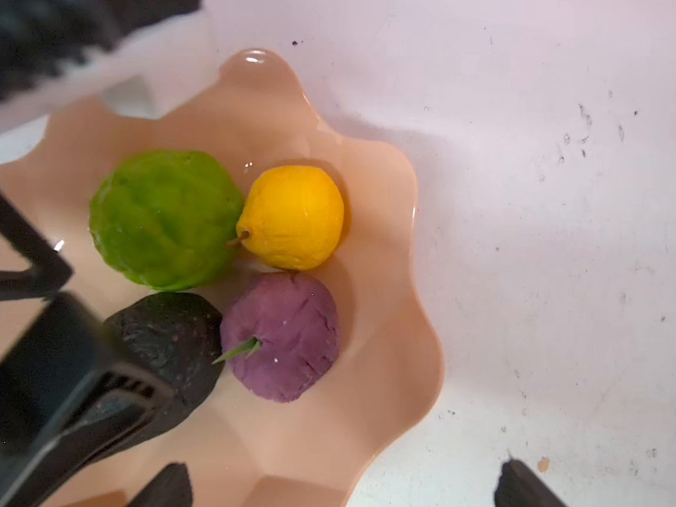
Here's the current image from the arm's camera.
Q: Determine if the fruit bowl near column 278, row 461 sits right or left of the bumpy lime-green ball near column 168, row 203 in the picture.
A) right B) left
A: A) right
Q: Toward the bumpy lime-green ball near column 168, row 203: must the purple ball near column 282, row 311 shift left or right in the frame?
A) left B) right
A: A) left
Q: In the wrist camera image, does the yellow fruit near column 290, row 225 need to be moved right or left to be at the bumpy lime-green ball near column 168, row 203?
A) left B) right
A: A) left
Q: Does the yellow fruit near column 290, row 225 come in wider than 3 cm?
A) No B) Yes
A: B) Yes
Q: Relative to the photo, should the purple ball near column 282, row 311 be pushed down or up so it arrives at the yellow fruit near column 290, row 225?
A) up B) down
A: A) up
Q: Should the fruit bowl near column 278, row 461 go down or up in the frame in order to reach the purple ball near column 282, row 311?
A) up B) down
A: A) up
